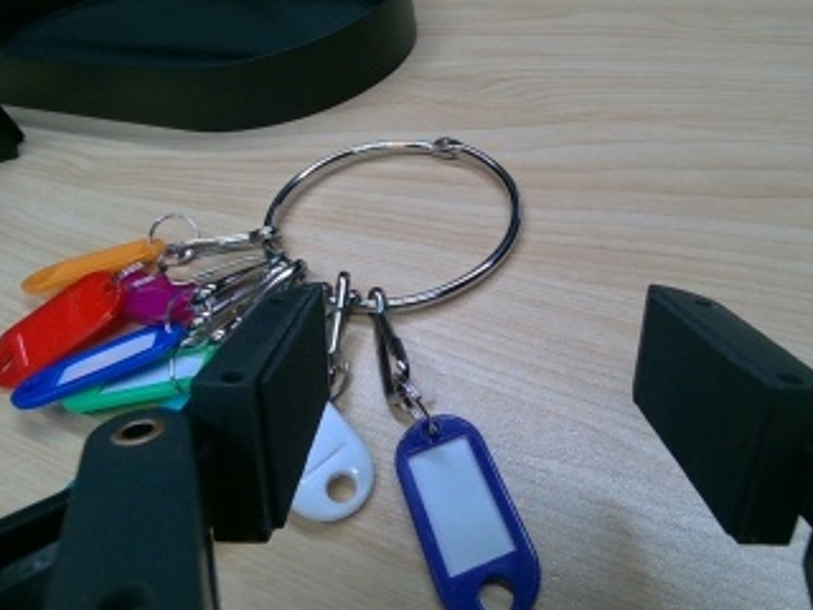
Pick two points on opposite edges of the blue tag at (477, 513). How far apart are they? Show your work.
Real size ≈ 2.1 cm
Edges: (418, 534), (512, 501)
Size in the image = sqrt((512 - 418)^2 + (534 - 501)^2) = 100 px
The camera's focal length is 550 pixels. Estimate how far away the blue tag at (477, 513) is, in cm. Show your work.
Depth = focal length * real size / size in the image = 550 * 2.1 / 100 = 11.6 cm
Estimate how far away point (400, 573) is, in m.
0.12
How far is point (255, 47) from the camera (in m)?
0.30
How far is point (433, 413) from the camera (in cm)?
14.0
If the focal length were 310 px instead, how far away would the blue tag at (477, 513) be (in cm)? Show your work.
Depth = focal length * real size / size in the image = 310 * 2.1 / 100 = 6.5 cm
